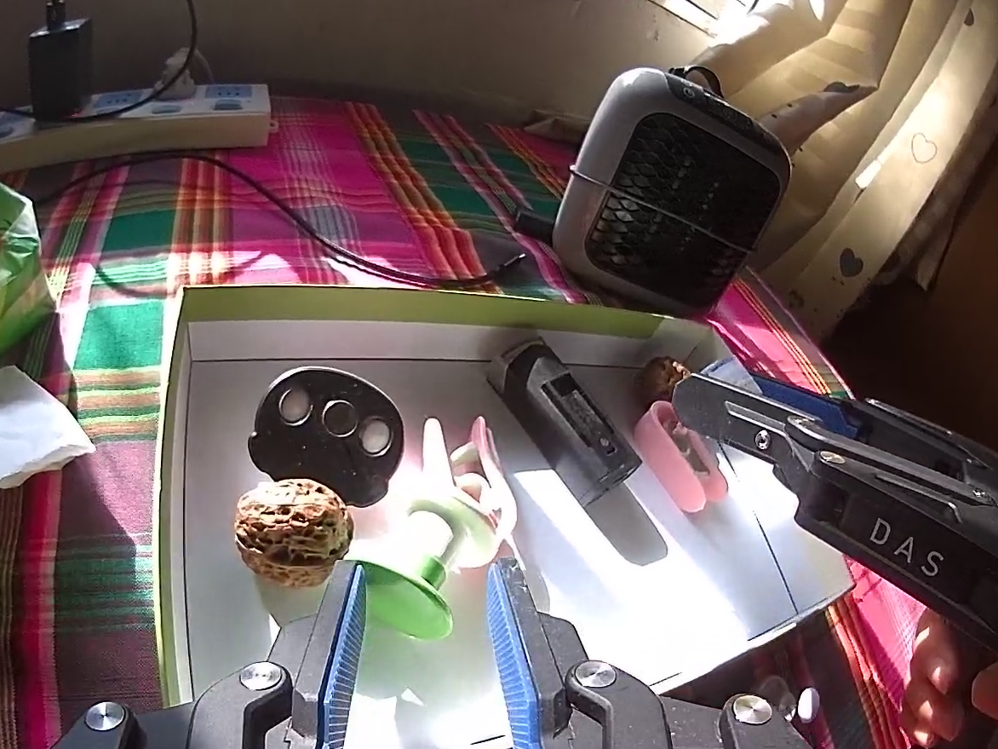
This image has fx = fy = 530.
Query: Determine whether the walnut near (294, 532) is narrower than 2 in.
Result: yes
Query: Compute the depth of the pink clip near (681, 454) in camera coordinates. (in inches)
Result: 7.6 in
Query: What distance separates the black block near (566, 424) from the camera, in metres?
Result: 0.183 m
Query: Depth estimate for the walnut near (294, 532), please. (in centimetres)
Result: 12.4 cm
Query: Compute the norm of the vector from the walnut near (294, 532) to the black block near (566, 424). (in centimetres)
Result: 10.5 cm
